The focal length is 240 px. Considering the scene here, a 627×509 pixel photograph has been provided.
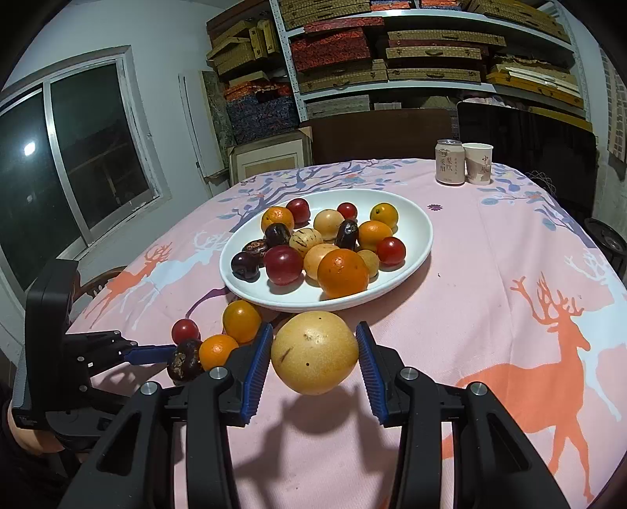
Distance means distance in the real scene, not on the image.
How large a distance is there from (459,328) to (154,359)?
275 millimetres

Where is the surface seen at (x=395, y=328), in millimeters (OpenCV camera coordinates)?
(67, 51, 188)

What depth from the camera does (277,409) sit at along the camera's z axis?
0.496ft

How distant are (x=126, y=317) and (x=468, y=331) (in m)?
0.415

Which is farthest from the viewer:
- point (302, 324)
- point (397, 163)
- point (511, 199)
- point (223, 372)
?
point (397, 163)

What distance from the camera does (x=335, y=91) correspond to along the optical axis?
111.7 centimetres

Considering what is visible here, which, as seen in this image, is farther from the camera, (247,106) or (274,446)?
(247,106)

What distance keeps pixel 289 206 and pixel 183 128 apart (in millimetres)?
1451

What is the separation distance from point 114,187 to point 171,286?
1272mm

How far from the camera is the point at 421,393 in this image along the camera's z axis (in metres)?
0.065

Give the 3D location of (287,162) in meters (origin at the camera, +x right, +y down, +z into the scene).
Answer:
(-0.172, -0.647, 1.392)

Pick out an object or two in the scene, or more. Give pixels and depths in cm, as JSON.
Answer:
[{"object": "round yellow fruit", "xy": [313, 352], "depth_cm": 10.1}, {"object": "drink can", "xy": [449, 162], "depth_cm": 39.3}, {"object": "paper cup", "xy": [477, 168], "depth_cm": 38.3}, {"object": "white plate", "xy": [423, 235], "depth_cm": 24.4}]

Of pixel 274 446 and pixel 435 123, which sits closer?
pixel 274 446

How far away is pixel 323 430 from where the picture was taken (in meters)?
0.132

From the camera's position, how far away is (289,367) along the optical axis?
101 millimetres

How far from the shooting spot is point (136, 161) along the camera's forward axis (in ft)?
3.509

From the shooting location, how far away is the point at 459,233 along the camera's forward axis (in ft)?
0.917

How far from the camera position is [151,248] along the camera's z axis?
43.9cm
